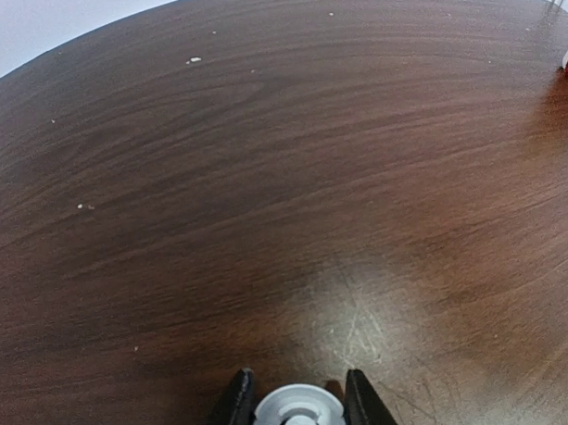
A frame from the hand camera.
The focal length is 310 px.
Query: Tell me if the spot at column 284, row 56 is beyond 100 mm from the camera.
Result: Yes.
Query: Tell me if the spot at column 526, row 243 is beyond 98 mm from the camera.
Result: Yes.
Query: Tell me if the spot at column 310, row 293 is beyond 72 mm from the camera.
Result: Yes.
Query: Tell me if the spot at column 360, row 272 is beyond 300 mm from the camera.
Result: No.
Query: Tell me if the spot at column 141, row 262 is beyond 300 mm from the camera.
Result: No.
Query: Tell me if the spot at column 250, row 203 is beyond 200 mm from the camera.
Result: No.
